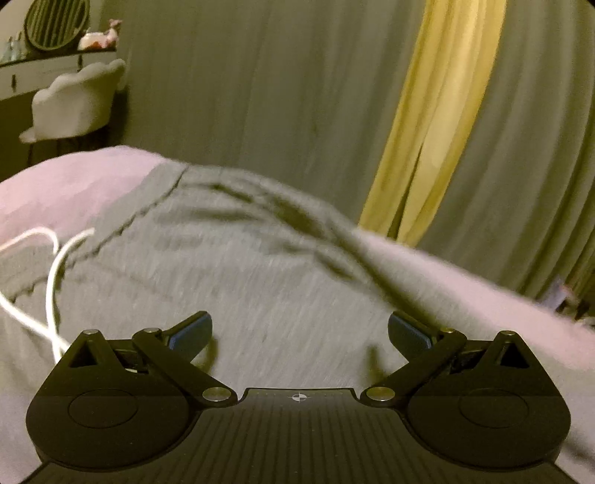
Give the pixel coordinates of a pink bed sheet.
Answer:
(63, 185)

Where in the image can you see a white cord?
[52, 276]

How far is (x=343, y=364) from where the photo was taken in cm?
18.9

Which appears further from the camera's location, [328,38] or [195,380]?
[328,38]

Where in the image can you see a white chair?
(78,100)

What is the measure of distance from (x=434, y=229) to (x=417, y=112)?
0.484m

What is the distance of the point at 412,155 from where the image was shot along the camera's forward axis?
95.2cm

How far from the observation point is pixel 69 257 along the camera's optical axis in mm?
181

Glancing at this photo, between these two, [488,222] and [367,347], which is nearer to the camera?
[367,347]

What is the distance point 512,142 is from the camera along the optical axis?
0.799m

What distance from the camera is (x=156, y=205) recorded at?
0.923 ft

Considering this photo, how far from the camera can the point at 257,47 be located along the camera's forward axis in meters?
0.892

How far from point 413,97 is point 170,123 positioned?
1.121 meters

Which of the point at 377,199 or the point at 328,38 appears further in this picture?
the point at 377,199

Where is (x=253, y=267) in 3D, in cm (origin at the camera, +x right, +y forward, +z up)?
(-4.8, 25.4, -1.9)

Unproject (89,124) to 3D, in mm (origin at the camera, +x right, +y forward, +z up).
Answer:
(-1140, 1039, 646)

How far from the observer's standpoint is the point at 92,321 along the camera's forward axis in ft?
0.500

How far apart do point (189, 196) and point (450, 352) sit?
0.313 metres

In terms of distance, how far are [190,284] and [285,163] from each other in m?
0.996

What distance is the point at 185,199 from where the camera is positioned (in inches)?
11.99
